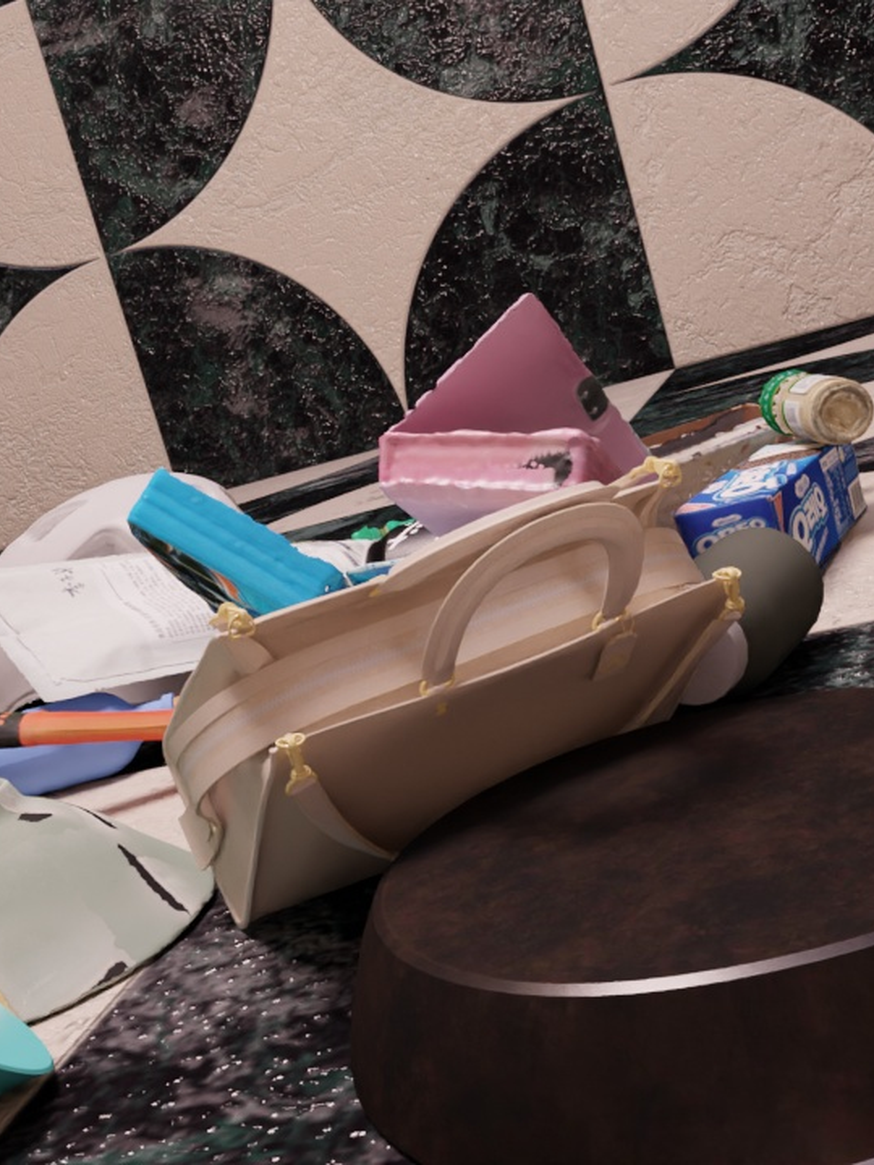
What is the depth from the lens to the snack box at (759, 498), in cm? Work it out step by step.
Opposite edges: (677, 510), (865, 509)
True size across the line of sight ≈ 11.0 cm
Apparent size = √((865 − 677)² + (510 − 509)²) = 188 px
Focal length ≈ 1490 px
Depth = focal length × true size ÷ apparent size = 1490 × 11.0 ÷ 188 = 87.2 cm
